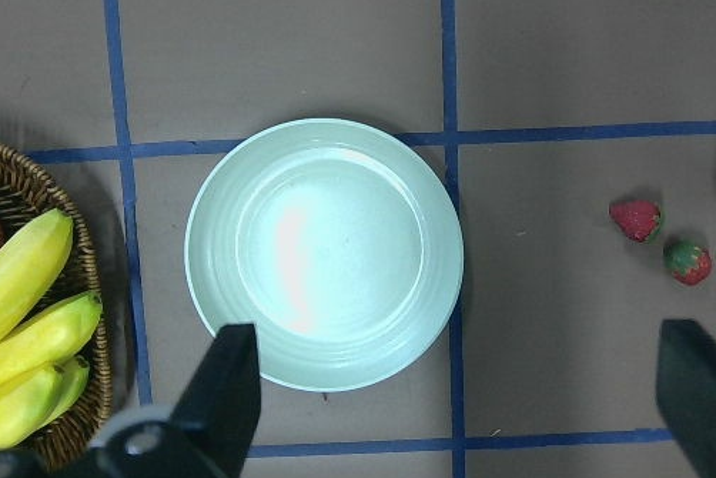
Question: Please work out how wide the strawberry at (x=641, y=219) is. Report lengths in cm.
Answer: approximately 3.3 cm

